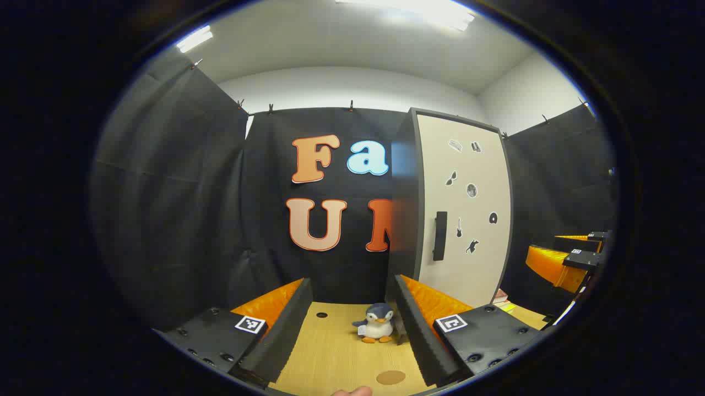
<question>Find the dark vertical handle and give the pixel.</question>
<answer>(439,235)</answer>
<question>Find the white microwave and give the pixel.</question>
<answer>no white microwave in this image</answer>
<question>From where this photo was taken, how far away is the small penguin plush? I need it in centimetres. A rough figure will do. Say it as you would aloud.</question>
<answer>fifty centimetres</answer>
